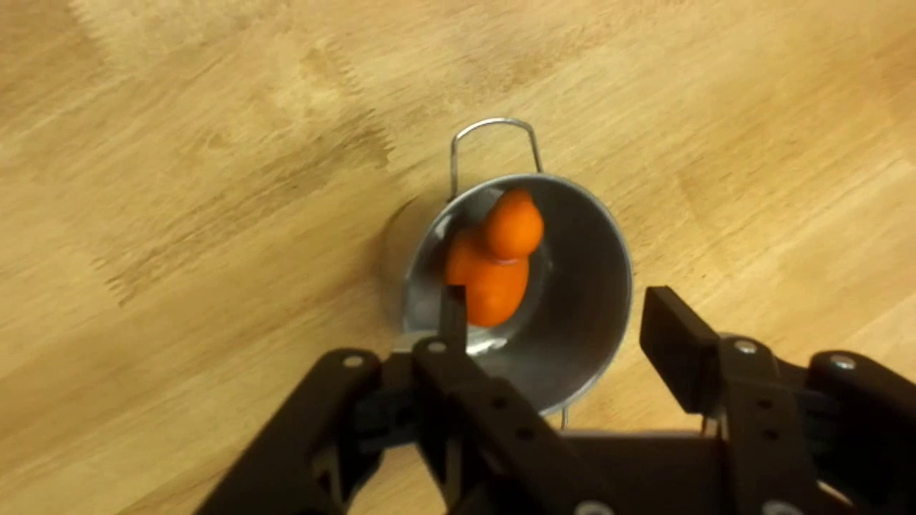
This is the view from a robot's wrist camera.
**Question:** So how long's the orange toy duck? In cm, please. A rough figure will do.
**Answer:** 6 cm

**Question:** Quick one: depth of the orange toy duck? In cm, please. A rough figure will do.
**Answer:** 21 cm

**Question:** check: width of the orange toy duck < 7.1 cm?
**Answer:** Yes

